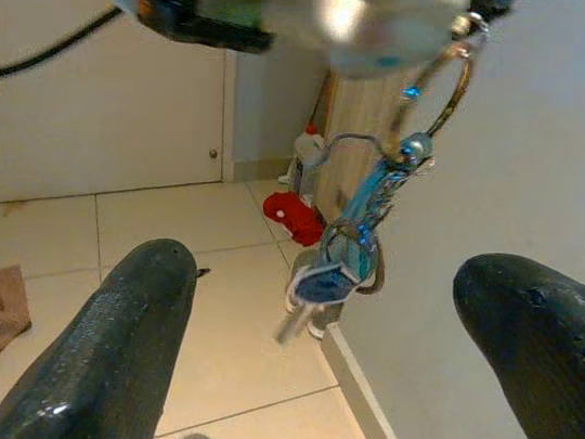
which nearer the spot at (488, 298) or the spot at (1, 344): spot at (488, 298)
lens-to-spot at (356, 343) distance (centimetres): 97.8
foreground pick, the spot at (498, 307) vs the spot at (345, 390): spot at (498, 307)
